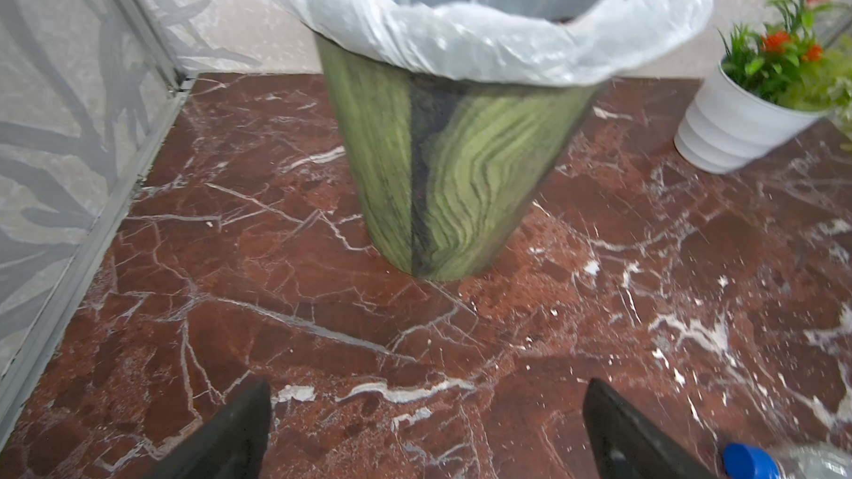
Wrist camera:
**Question:** Which sideways direction, left or right, would not bring the gripper nearer to the blue-capped bottle located at <754, 466> as the camera sees it?
**Answer:** left

**Question:** If only the blue-capped bottle located at <754, 466> can be moved, which way, right or left, should it go in the camera image to line up with the gripper?
**Answer:** left

